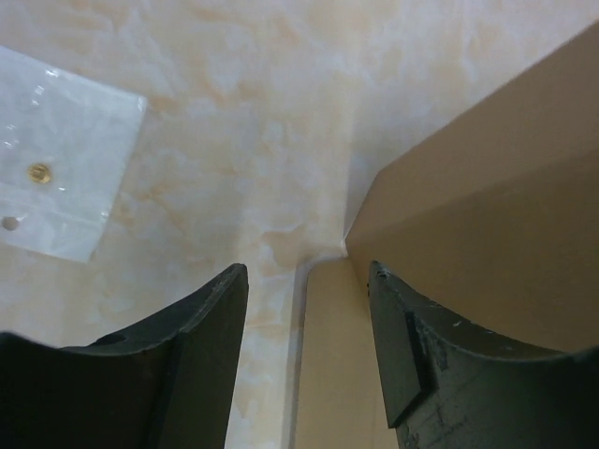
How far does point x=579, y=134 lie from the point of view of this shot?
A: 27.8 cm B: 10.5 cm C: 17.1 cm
B: 10.5 cm
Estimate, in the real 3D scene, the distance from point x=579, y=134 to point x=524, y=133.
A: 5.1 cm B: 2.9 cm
B: 2.9 cm
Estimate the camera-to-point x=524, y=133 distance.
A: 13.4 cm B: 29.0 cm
A: 13.4 cm
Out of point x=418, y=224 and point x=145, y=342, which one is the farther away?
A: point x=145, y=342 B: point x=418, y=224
B: point x=418, y=224
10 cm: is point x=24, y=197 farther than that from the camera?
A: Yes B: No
A: Yes
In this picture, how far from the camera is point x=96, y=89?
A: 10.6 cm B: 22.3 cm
B: 22.3 cm
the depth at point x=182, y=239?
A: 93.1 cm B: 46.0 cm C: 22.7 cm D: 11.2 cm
C: 22.7 cm
